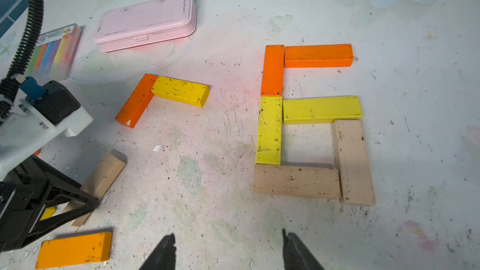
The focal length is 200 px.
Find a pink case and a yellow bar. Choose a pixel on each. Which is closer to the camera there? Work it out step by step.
Pink case: at (160, 19), depth ≈ 36.9 cm
Yellow bar: at (269, 135), depth ≈ 24.8 cm
Depths: 24.8 < 36.9
Closer to the camera: yellow bar
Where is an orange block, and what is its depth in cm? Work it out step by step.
Location: (319, 55)
Edge pixels: (318, 45), (319, 67)
Size in pixels = √((319 − 318)² + (67 − 45)²) = 22 px
Real size ≈ 3.0 cm
Depth = focal length × real size / size in pixels = 200 × 3.0 / 22 = 27.3 cm
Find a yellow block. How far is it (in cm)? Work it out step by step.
Location: (311, 110)
Edge pixels: (322, 98), (323, 123)
Size in pixels = √((323 − 322)² + (123 − 98)²) = 25 px
Real size ≈ 3.1 cm
Depth = focal length × real size / size in pixels = 200 × 3.1 / 25 = 24.8 cm
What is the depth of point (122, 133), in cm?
31.5
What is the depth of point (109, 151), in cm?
30.5
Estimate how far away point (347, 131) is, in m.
0.232
